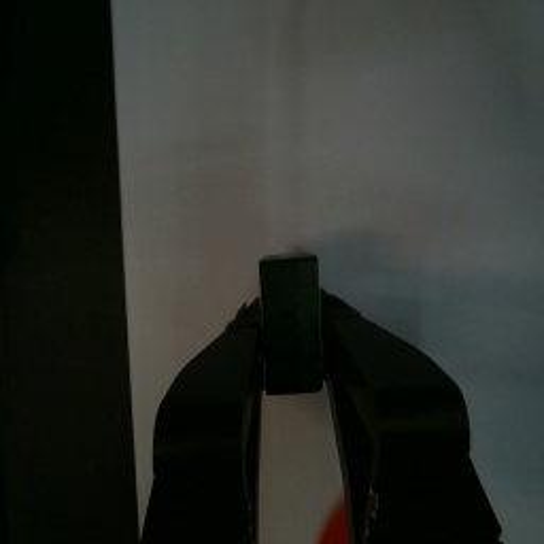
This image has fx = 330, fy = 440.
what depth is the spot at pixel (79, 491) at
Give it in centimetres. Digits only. 19.7
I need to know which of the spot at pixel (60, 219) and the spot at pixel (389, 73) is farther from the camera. spot at pixel (60, 219)
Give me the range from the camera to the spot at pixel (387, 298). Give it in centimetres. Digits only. 15.3
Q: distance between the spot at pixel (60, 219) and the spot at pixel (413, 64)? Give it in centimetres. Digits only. 19.4
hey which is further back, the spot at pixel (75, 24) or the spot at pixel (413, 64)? spot at pixel (75, 24)
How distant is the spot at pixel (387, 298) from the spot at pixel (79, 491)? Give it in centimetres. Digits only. 19.6
